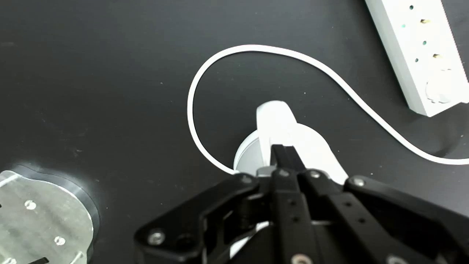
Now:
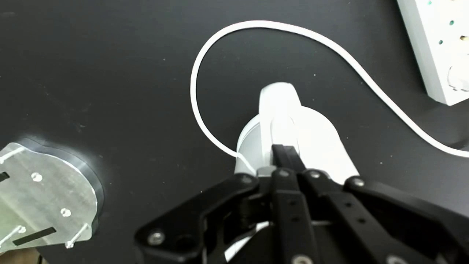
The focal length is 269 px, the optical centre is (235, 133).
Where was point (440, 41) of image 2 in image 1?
[416, 60]
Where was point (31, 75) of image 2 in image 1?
[28, 102]
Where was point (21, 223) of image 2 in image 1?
[11, 255]
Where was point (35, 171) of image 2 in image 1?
[29, 199]
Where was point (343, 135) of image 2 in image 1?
[335, 148]
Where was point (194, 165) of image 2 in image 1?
[192, 184]
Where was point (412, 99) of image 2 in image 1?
[395, 112]
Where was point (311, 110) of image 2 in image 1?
[304, 126]
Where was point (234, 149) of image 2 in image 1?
[231, 167]
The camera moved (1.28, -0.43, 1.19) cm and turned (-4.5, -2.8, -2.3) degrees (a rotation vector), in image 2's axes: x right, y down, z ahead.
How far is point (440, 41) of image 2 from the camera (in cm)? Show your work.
In image 1: (416, 60)
Lens distortion: small
Without the rotation = (416, 60) rotated by (4.5, 2.8, 2.3) degrees = (444, 42)
Parallax in x = 444 - 440 = 4 px, too small to triangulate
Estimated depth ~ 27.3 cm
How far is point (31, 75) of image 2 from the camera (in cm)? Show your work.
In image 1: (28, 102)
Lens distortion: small
Without the rotation = (28, 102) rotated by (4.5, 2.8, 2.3) degrees = (47, 74)
Parallax in x = 47 - 31 = 16 px
Pixels from centre = 47 - 235 = -188 px
Depth = (focal length * move right - pixels from centre * move ahead) / parallax = (269 * 1.28 - (-188) * 1.19) / 16 = (344.32 - (-223.72)) / 16 = 568.04 / 16 = 35.5 cm
